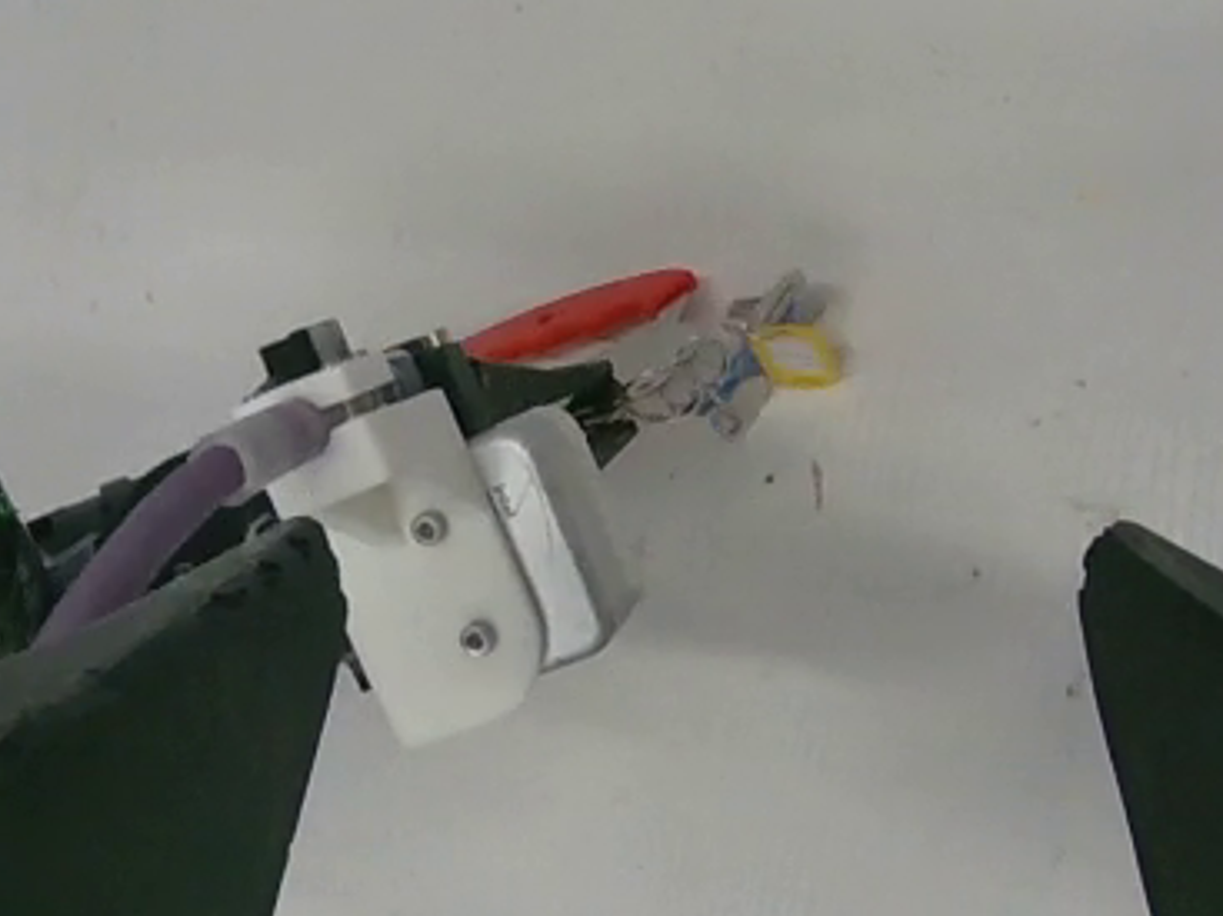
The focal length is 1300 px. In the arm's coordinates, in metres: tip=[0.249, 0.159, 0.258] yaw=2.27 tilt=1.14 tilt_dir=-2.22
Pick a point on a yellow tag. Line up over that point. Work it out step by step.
Yellow tag: pixel (798, 354)
Where the gripper would land: (1092, 621)
Error right in the picture ≈ -0.085 m
Error up in the picture ≈ 0.083 m
Picture right, in the arm's axes = (cos(yaw), sin(yaw)) = (cos(2.27), sin(2.27)) = (-0.644, 0.765)
Picture up, in the arm's axes = (-sin(yaw), cos(yaw)) = (-0.765, -0.644)
Move = error right × picture right + error up × picture up = -0.085 × (-0.644, 0.765) + 0.083 × (-0.765, -0.644) = (-0.009, -0.118) m
Target = tip + move = (0.249, 0.159) + (-0.009, -0.118) = (0.240, 0.041) m
Length of the move = √((-0.009)² + (-0.118)²) = 0.118 m
Lined up before moving (within 0.02 m)? 0.118 ≥ 0.02, so no
